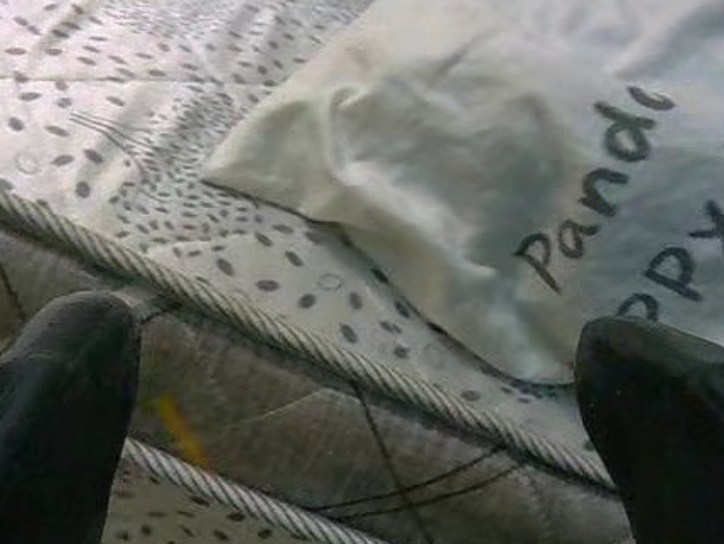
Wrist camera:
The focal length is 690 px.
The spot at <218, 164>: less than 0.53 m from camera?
yep
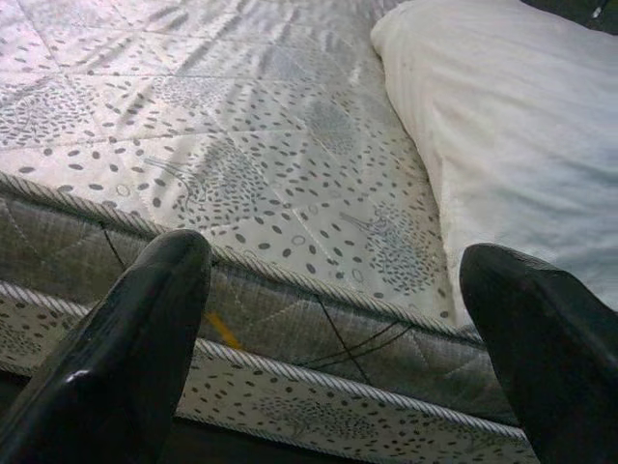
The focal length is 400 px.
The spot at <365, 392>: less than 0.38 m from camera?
yep
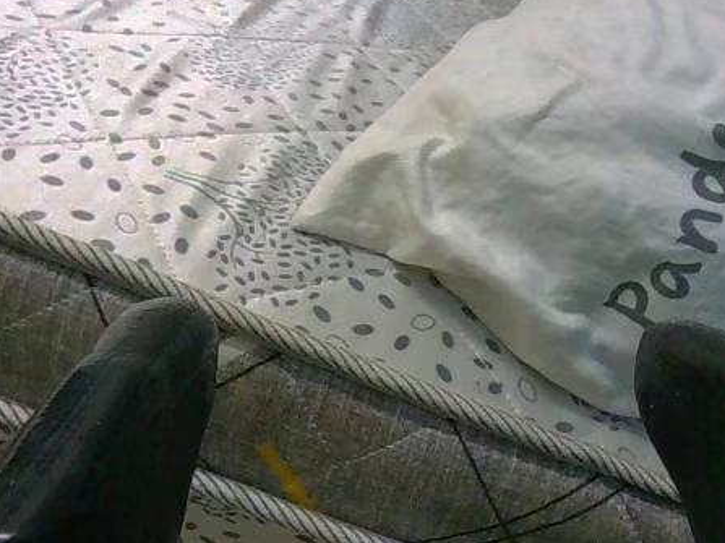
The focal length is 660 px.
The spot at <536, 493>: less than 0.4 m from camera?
yep
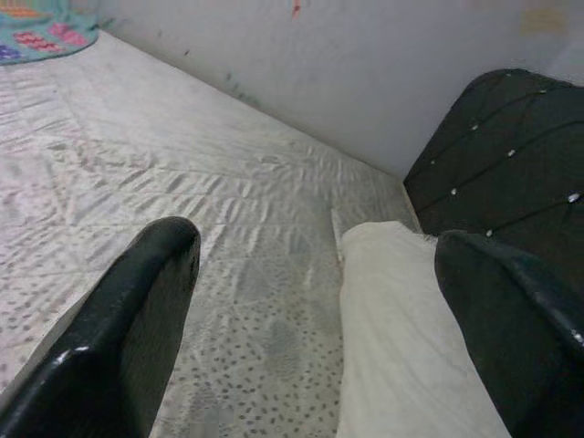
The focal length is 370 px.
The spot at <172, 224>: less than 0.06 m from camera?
nope
